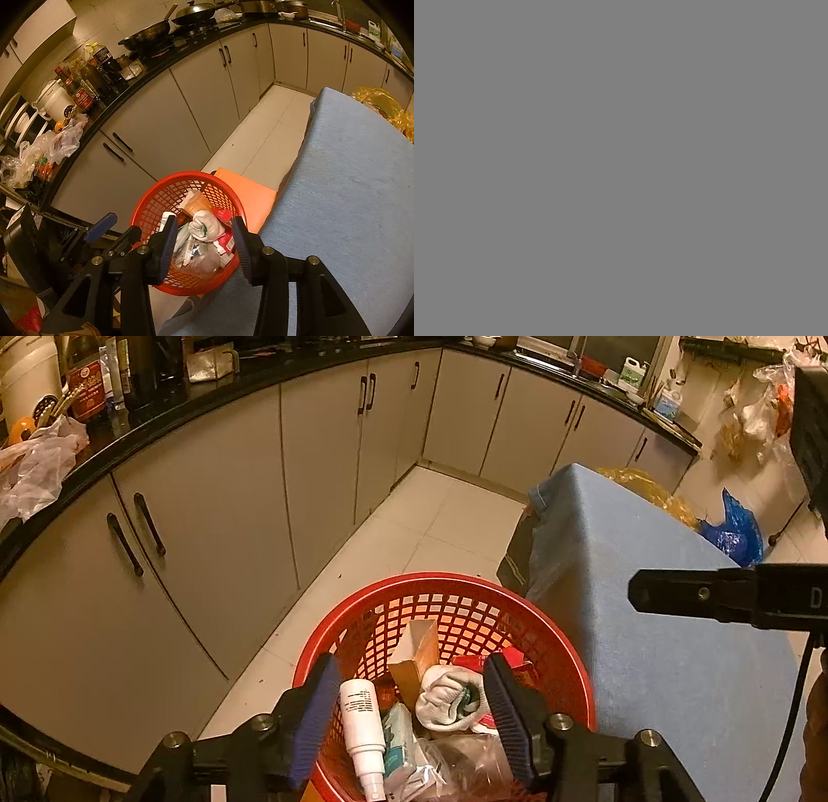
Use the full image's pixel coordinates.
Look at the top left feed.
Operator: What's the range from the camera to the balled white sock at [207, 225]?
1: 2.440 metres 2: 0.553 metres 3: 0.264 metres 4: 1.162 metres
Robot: 3
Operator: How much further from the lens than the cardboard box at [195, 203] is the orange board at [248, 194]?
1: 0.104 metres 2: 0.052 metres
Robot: 1
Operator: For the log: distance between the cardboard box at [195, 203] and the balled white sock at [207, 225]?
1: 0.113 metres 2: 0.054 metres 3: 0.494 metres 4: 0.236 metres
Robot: 2
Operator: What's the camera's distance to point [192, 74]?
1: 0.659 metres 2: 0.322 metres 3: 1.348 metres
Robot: 1
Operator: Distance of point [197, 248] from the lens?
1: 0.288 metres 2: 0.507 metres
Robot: 1
